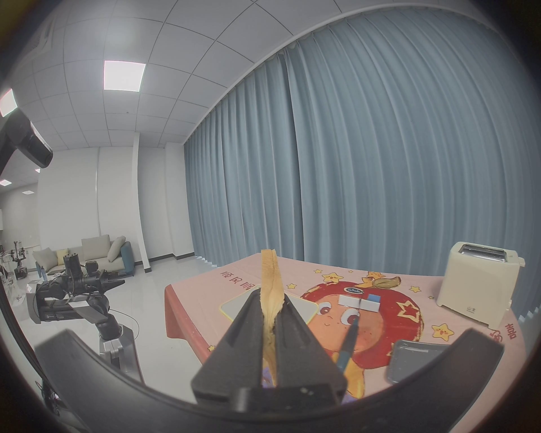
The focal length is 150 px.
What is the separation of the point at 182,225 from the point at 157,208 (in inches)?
30.33

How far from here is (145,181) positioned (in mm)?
2790

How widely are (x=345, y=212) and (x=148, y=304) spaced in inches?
93.19

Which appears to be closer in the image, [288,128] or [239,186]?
[288,128]

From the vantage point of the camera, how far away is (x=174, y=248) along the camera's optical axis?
305.3 cm

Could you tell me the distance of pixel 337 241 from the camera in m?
1.08

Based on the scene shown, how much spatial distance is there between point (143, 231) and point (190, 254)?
1.28 m

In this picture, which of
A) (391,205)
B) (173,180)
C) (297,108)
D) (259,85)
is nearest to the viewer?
(391,205)

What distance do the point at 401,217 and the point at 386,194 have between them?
0.17 metres

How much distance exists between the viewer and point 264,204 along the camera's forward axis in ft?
5.00

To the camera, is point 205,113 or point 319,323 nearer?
point 319,323

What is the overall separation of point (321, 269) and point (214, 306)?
0.45 metres

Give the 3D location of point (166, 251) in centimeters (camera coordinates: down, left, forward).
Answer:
(86.6, 255.7, 308.3)

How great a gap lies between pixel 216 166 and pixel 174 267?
2148 mm

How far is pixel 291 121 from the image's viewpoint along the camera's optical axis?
1.20 m

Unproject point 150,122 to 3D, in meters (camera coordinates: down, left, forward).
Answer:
(-1.800, 2.307, 2.004)

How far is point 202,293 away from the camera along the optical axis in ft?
1.60

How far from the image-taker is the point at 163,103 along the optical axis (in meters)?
1.67

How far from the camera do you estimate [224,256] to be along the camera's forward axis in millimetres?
2251

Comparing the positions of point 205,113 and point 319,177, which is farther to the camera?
point 205,113

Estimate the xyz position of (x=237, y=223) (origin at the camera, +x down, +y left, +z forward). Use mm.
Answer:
(99, 425, 1890)

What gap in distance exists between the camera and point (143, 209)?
274.8cm

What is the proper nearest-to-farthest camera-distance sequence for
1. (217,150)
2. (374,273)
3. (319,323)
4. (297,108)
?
(319,323) < (374,273) < (297,108) < (217,150)
